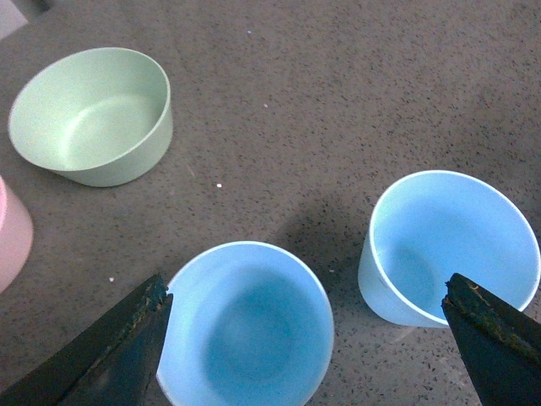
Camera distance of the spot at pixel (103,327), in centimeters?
The depth is 7.5cm.
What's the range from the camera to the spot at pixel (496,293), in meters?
0.164m.
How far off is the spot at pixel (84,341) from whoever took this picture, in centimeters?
The camera is 7.1cm from the spot at pixel (84,341).
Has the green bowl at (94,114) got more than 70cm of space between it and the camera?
no
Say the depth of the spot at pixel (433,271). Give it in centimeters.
22.1cm or so.
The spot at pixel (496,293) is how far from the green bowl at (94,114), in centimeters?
Around 32.2cm.
